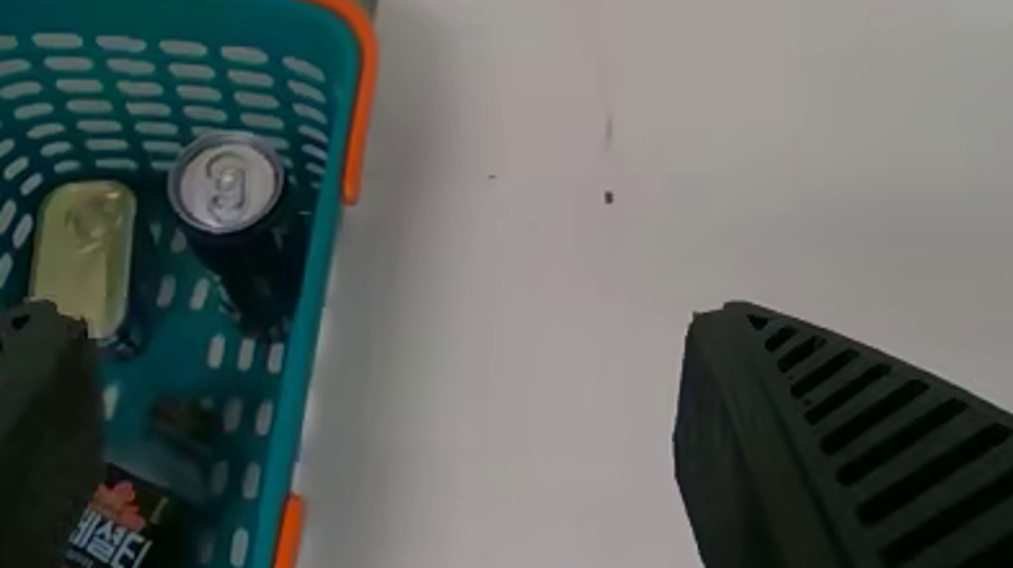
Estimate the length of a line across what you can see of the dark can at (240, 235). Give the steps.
Physical size ≈ 5.1 cm
Endpoints: (198, 253), (298, 212)
Size in pixels = √((298 − 198)² + (253 − 212)²) = 108 px
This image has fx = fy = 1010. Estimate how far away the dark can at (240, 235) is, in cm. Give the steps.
Depth = focal length × physical size ÷ size in pixels = 1010 × 5.1 ÷ 108 = 47.7 cm
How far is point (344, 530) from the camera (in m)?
0.424
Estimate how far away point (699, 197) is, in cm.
48.9
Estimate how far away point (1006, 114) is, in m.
0.506
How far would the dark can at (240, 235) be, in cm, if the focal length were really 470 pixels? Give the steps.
Depth = focal length × physical size ÷ size in pixels = 470 × 5.1 ÷ 108 = 22.2 cm
